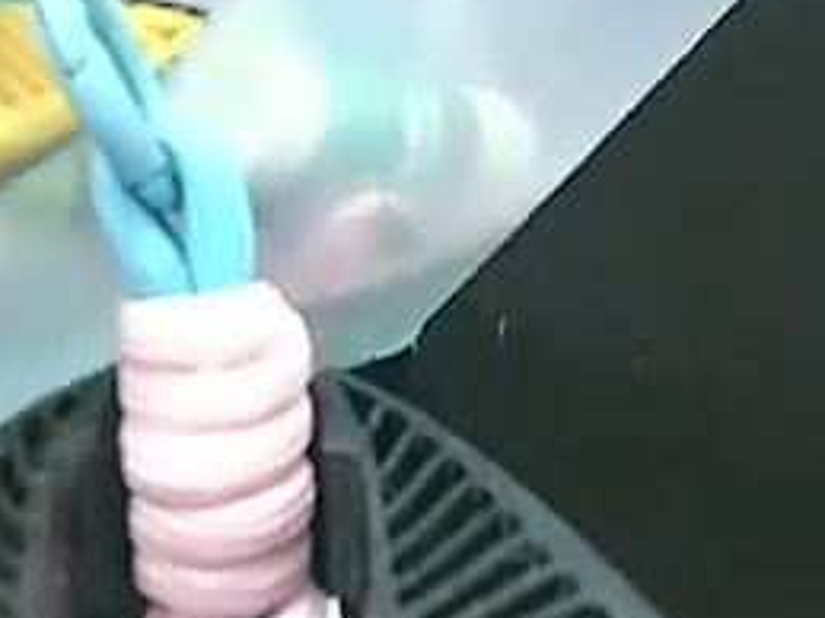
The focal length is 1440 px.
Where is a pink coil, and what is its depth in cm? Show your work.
Pixel: (224, 485)
Endpoints: (127, 500), (315, 492)
Size in pixels = sqrt((315 - 127)**2 + (500 - 492)**2) = 188 px
Actual size ~ 1.6 cm
Depth = focal length * actual size / size in pixels = 1440 * 1.6 / 188 = 12.3 cm
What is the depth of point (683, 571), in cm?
32.0
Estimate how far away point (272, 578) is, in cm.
12.2
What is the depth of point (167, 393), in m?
0.12
